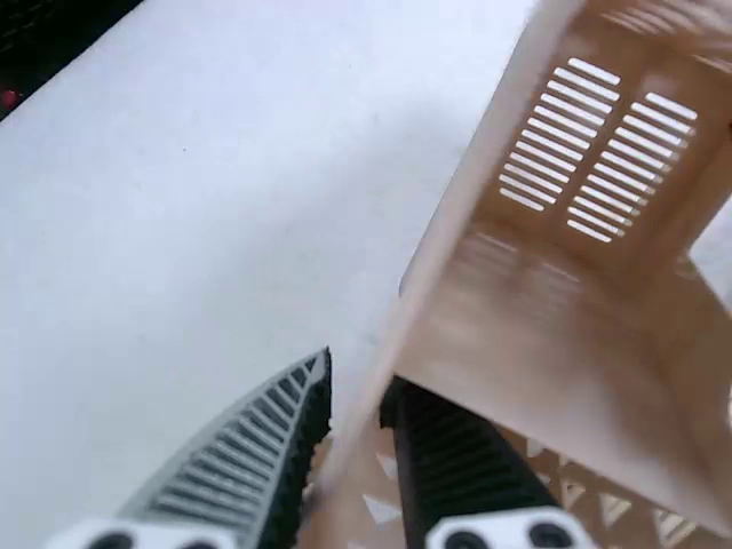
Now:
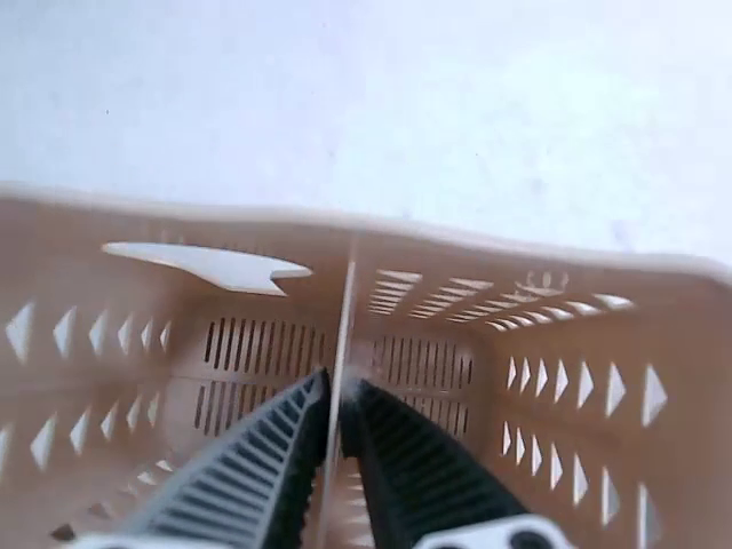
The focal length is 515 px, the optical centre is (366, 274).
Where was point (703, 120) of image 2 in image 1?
out of view
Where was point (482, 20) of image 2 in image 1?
out of view
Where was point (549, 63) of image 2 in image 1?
out of view
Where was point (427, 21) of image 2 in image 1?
out of view
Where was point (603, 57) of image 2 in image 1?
out of view
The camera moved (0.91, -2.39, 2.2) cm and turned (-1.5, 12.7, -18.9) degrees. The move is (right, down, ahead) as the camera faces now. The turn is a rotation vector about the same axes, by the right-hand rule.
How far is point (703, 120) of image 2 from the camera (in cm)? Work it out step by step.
Same point in image 1: out of view, so can't triangulate
Depth: about 25.2 cm
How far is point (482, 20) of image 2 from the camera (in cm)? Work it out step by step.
Same point in image 1: out of view, so can't triangulate
Depth: about 25.4 cm
